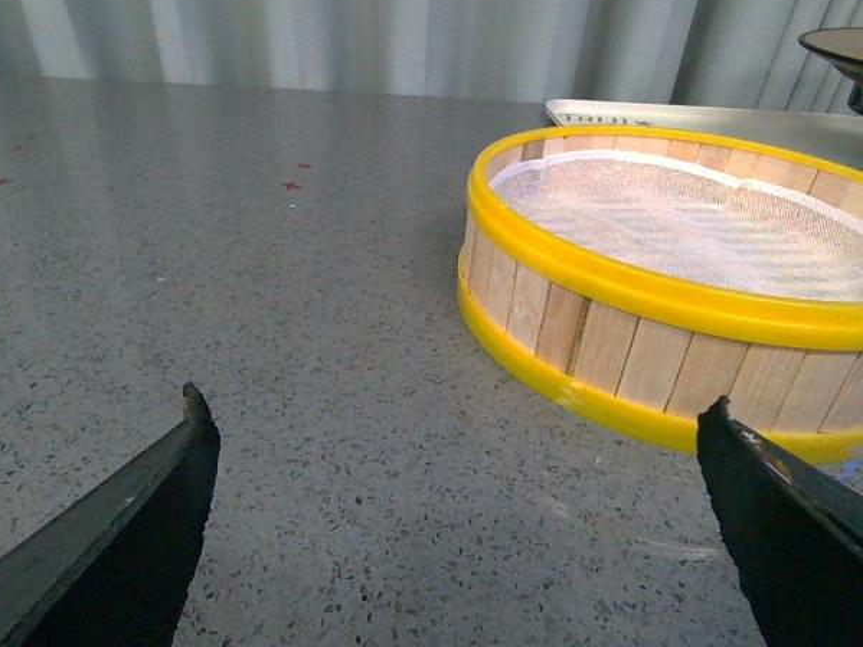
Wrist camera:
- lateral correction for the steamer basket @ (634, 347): 0.074m right.
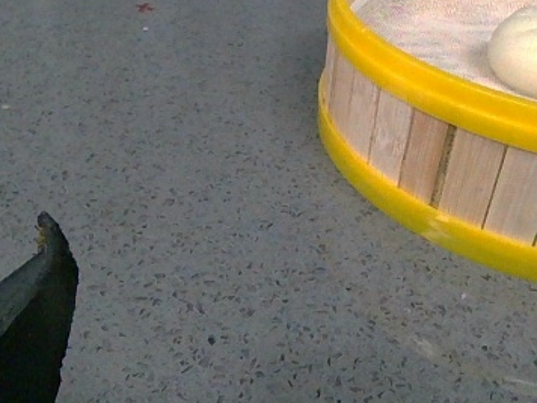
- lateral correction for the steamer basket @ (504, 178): 0.071m right.
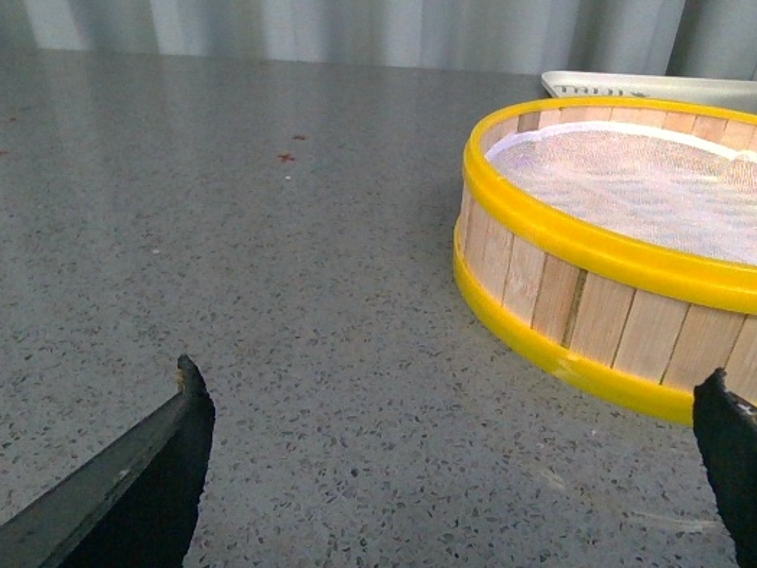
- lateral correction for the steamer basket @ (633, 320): 0.075m right.
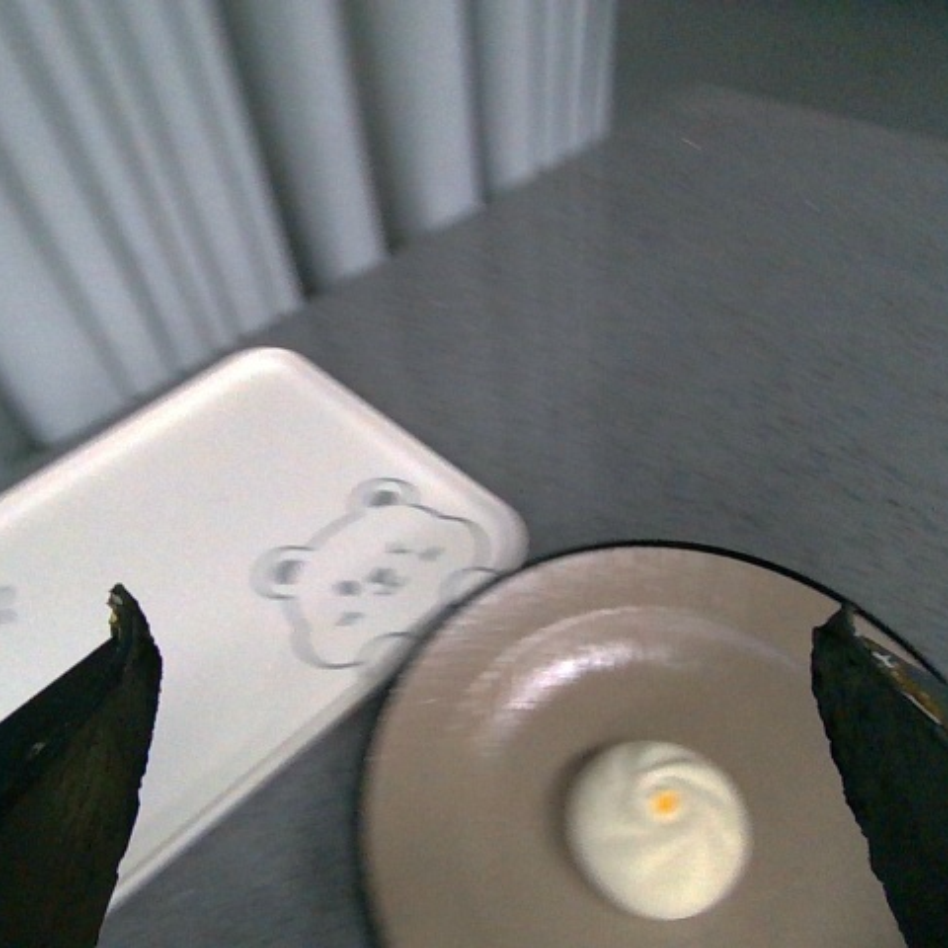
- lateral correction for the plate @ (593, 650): 0.069m right.
